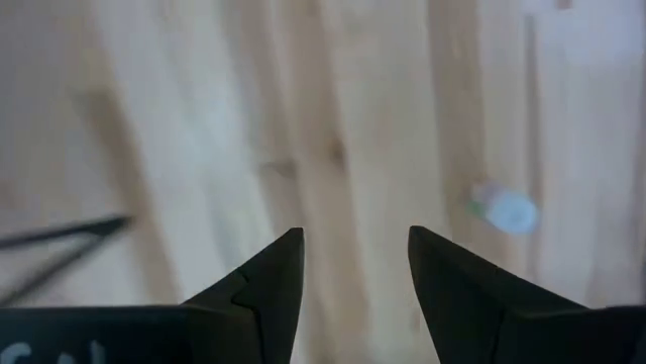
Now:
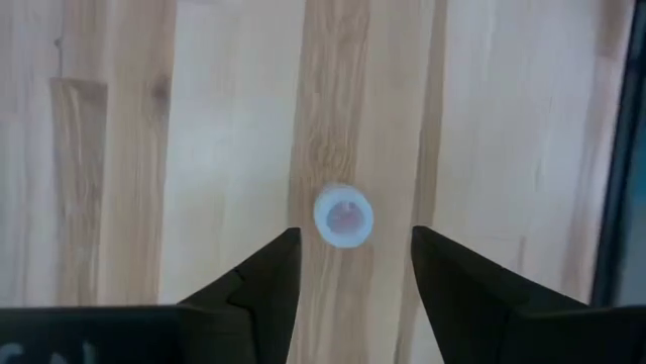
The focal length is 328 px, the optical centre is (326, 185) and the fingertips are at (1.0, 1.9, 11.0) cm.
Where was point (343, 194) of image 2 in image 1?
[510, 201]
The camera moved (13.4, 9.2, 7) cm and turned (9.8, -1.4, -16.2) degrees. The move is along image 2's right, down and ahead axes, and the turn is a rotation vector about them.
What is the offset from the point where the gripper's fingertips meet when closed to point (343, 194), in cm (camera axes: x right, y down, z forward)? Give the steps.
Same point in image 1: (510, 201)
Lens distortion: small
Without the rotation = (510, 201) rotated by (-9.8, 1.4, 16.2) degrees = (507, 313)
Disparity in x = 507 - 343 = 164 px
Pixels from centre = 507 - 326 = 181 px
Depth = (focal length * move right - pixels from centre * move ahead) / disparity = (328 * 13.4 - 181 * 7) / 164 = (4395.2 - 1267) / 164 = 3128.2 / 164 = 19.1 cm
Right of the camera = (x - centre x) * depth / focal length = (343 - 326) * 19.1 / 328 = 1.0 cm
Down from the camera = (y - centre y) * depth / focal length = (194 - 185) * 19.1 / 328 = 0.5 cm
Offset = (right, down, depth) - fingertips = (1.0, 0.5, 19.1) - (1.0, 1.9, 11.0) = (0.0, -1.4, 8.1) cm
Between the fingers? no
